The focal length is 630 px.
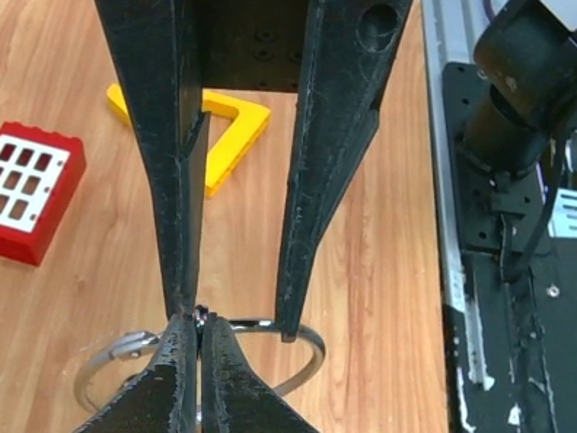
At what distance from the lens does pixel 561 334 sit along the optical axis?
478 mm

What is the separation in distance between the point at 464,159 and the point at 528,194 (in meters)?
0.057

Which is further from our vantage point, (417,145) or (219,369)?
(417,145)

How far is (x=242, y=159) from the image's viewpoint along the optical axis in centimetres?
51.8

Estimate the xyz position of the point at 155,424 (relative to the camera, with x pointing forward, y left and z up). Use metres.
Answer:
(0.083, 0.018, -0.028)

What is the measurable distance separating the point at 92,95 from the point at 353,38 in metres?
0.437

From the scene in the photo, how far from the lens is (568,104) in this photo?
0.455 meters

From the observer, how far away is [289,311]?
0.160 meters

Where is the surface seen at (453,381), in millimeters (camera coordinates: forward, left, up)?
(449, -113, -115)

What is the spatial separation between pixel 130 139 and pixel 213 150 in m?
0.072

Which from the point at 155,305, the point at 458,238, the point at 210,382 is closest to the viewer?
the point at 210,382

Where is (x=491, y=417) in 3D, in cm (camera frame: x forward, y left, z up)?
(43.7, -13.5, -13.6)

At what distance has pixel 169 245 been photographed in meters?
0.152

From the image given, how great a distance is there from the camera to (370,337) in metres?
0.452

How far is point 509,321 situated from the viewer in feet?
1.572

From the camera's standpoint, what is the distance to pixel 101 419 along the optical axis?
0.276 ft

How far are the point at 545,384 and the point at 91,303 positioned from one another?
0.321 meters

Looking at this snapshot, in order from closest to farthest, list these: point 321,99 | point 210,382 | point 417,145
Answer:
point 210,382, point 321,99, point 417,145

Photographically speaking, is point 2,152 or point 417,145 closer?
point 2,152

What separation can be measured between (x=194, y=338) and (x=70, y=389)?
0.303 metres

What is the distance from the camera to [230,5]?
0.539ft

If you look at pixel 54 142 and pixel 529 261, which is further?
pixel 529 261

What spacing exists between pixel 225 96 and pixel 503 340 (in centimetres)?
28.7
